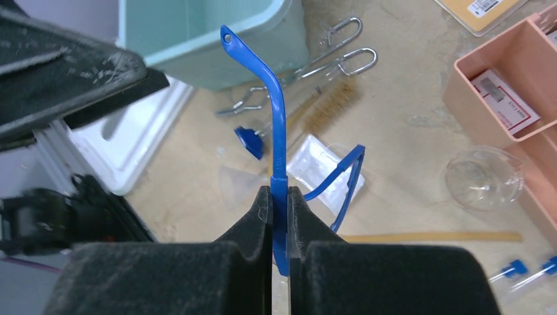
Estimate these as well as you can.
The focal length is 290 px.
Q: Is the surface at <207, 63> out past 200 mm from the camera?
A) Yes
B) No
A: A
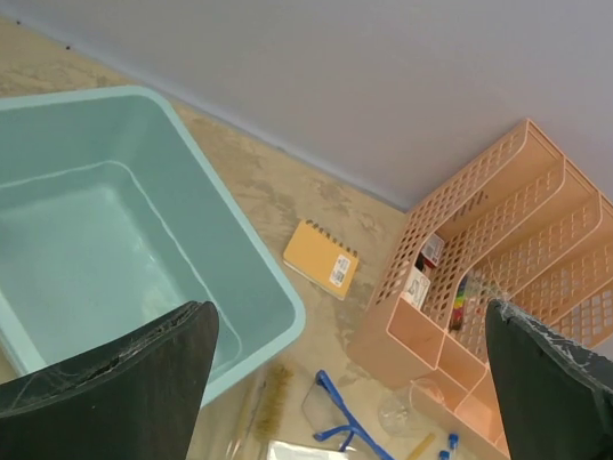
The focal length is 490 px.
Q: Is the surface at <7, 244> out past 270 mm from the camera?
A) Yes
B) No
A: A
